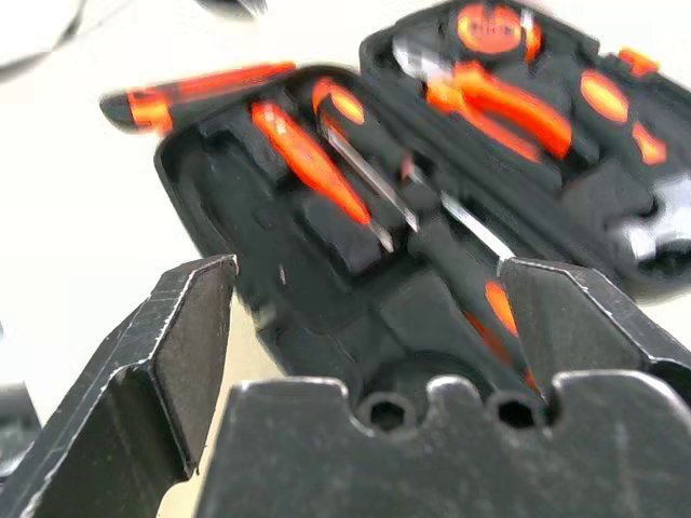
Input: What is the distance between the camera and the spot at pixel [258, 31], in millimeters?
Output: ~344 millimeters
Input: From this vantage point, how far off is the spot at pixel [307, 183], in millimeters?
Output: ~242 millimeters
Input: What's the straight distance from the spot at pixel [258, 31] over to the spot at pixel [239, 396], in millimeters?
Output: ~358 millimeters
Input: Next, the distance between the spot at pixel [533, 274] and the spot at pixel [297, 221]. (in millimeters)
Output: ~162 millimeters
